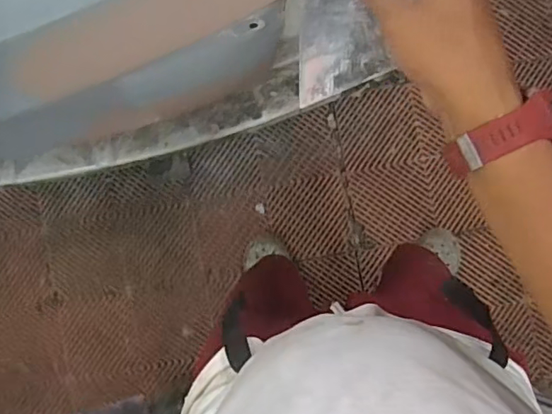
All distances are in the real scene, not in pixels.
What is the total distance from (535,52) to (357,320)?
113.4cm

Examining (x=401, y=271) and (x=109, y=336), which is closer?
(x=401, y=271)

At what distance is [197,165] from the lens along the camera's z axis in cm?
142.1

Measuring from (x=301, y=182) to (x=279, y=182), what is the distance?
57 millimetres

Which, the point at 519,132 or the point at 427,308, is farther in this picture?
the point at 427,308

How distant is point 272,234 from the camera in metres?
1.410

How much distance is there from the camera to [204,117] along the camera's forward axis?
94.6cm

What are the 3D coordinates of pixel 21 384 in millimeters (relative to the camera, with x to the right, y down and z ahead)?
(-671, 467, 1517)

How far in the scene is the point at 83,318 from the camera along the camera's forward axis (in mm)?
1496

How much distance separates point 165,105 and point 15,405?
1.218 m

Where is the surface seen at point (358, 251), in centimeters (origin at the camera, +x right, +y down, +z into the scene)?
(21.4, 11.4, 138.9)

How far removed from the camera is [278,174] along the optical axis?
139.4 cm

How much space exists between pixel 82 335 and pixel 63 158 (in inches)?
27.03

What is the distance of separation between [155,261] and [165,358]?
253mm

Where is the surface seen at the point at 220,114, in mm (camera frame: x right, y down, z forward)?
(-97, -163, 941)

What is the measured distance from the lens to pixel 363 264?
1.388 metres

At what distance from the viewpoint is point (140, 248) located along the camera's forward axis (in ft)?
4.822

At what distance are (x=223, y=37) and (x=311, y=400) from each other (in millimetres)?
318

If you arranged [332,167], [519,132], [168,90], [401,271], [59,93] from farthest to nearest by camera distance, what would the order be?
[332,167]
[401,271]
[168,90]
[59,93]
[519,132]

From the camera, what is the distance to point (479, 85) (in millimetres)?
303

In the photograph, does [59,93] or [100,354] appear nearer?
[59,93]

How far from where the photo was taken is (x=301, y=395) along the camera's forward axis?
350 mm

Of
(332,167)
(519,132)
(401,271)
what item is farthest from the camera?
(332,167)
